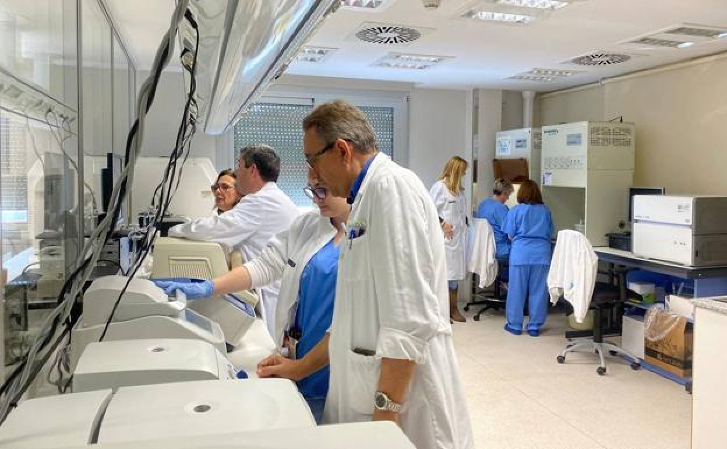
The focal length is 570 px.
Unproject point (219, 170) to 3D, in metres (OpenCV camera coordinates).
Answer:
(-1.43, -0.54, 5.69)

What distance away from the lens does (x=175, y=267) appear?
7.55 feet

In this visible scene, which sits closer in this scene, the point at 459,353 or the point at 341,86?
the point at 459,353

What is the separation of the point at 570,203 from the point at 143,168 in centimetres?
418

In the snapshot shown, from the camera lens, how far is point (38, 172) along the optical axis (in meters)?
1.40

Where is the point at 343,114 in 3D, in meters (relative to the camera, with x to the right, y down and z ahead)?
(-0.05, -0.26, 1.38)

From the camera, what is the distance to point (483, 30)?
3666mm

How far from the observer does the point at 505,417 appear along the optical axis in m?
3.37

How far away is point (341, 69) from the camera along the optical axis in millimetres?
5234

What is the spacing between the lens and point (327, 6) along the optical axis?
2.60ft

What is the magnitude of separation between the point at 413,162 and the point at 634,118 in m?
2.21

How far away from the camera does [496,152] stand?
6.38 meters

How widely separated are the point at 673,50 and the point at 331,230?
12.4ft

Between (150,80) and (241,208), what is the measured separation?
5.95 feet

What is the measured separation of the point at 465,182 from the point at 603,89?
169cm

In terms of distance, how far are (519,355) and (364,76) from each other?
9.84ft

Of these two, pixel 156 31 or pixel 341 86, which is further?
pixel 341 86

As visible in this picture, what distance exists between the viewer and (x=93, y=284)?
140 cm

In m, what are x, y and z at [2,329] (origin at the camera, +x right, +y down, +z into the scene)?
(-0.70, 0.20, 1.12)

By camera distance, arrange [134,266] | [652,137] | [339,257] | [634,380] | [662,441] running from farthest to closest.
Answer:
[652,137], [634,380], [662,441], [134,266], [339,257]

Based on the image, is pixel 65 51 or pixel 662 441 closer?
pixel 65 51

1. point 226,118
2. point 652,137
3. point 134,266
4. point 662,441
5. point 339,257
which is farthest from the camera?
point 652,137

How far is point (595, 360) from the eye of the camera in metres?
4.39
